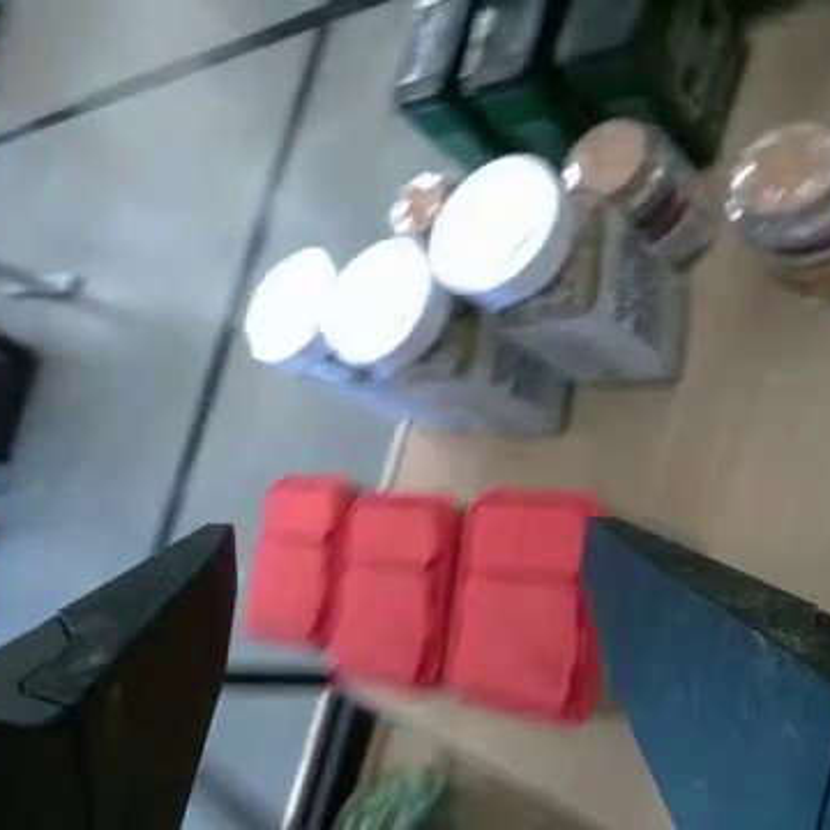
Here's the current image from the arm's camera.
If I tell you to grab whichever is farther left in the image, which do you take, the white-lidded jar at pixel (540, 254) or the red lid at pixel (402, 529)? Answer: The red lid.
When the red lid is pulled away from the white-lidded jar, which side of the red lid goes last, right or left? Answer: Right.
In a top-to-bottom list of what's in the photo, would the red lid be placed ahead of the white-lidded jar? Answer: No.
